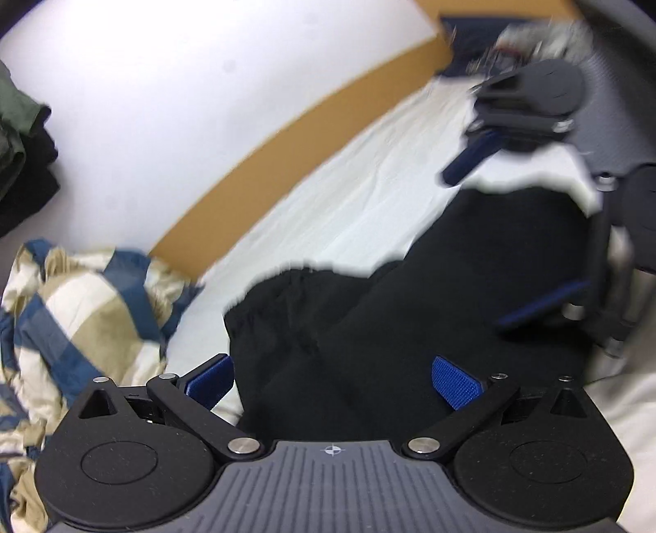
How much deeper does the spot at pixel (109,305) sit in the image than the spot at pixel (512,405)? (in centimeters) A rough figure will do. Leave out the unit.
57
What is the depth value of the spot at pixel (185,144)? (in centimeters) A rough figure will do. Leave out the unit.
96
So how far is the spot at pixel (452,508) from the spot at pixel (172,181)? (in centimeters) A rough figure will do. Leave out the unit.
122
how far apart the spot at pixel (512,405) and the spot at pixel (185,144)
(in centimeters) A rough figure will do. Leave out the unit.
121
